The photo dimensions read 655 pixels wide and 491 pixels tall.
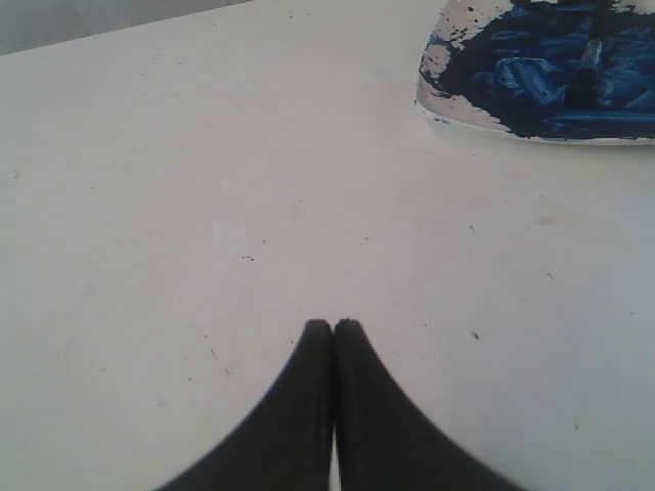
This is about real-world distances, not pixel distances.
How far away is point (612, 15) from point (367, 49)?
0.219 m

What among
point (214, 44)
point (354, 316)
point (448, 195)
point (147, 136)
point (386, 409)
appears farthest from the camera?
point (214, 44)

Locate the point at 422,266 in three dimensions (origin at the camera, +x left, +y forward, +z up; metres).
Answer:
(-0.054, 0.283, -0.024)

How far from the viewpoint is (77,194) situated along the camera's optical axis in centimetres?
39.3

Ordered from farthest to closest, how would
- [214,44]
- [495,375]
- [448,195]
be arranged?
[214,44] > [448,195] > [495,375]

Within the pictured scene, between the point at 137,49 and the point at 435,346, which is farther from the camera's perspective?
the point at 137,49

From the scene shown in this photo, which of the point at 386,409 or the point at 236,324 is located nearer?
the point at 386,409

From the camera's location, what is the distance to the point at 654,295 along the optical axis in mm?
246

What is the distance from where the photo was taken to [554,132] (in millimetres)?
348

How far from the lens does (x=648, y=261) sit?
10.32 inches

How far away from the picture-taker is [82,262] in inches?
13.07

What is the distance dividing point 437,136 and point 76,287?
0.878 ft

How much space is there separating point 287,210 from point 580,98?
0.759 feet

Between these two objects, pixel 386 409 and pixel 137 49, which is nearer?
pixel 386 409

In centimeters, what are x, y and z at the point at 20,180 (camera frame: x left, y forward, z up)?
(25.4, 42.4, 3.5)

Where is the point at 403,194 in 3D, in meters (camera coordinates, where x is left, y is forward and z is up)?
(-0.051, 0.333, 0.019)

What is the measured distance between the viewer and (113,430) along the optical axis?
23.7cm

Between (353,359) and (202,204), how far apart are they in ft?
0.930

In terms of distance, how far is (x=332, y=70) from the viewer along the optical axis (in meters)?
0.486

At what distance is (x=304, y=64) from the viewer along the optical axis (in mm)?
503

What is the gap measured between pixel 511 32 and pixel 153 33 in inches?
16.92

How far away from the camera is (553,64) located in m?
0.413

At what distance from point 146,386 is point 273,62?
364mm
